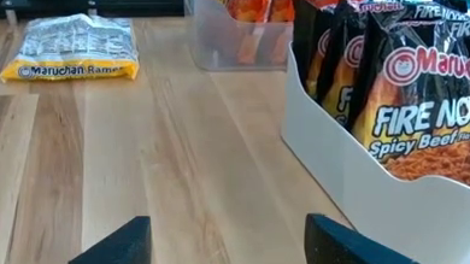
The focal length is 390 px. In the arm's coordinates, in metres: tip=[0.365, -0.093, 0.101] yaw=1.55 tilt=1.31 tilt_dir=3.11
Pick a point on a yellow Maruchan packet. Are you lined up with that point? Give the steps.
Yellow Maruchan packet: at (76, 46)
Going straight down, the gripper lands: below the picture
Gap right in the picture ≈ -0.132 m
Gap up in the picture ≈ 0.322 m
Picture right, in the arm's axes = (cos(yaw), sin(yaw)) = (cos(1.55), sin(1.55)) = (0.021, 1.000)
Picture up, in the arm's axes = (-sin(yaw), cos(yaw)) = (-1.000, 0.021)
Move = gap right × picture right + gap up × picture up = -0.132 × (0.021, 1.000) + 0.322 × (-1.000, 0.021) = (-0.325, -0.125) m
Goal = tip + move = (0.365, -0.093) + (-0.325, -0.125) = (0.040, -0.218) m
Length of the move = √((-0.325)² + (-0.125)²) = 0.348 m
Lined up (within 0.02 m)? 0.348 ≥ 0.02, so no
